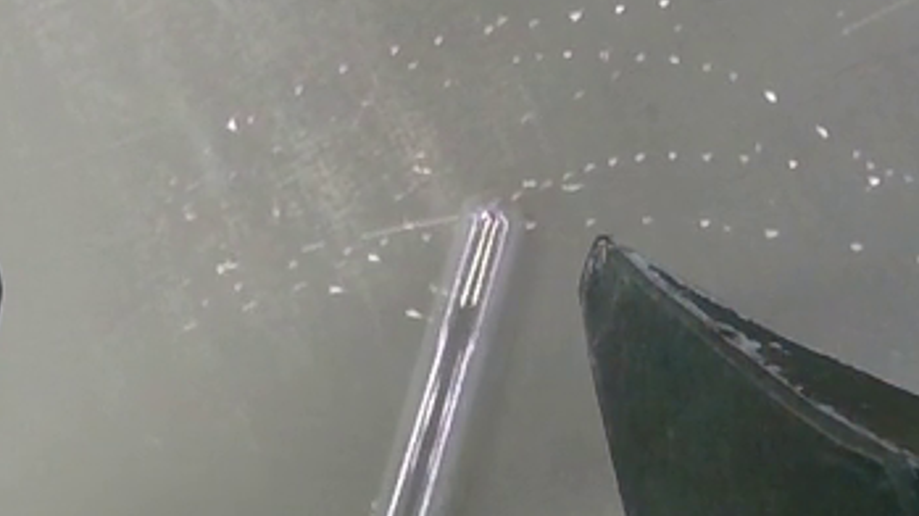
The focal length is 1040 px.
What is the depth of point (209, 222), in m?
0.30
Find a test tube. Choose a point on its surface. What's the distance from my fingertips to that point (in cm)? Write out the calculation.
Where the fingertips would meet: at (287, 275), depth ≈ 14.9 cm
Test tube: at (456, 356), depth ≈ 28.2 cm
Forward = object depth − fingertip depth = 28.2 − 14.9 = 13.3 cm
Right of the fingertips ≈ 4.3 cm
Down from the fingertips ≈ 4.0 cm
Straight-line distance = √(forward² + right² + down²) = √(13.3² + 4.3² + 4.0²) = 14.5 cm
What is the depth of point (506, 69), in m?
0.29
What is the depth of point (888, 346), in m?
0.26
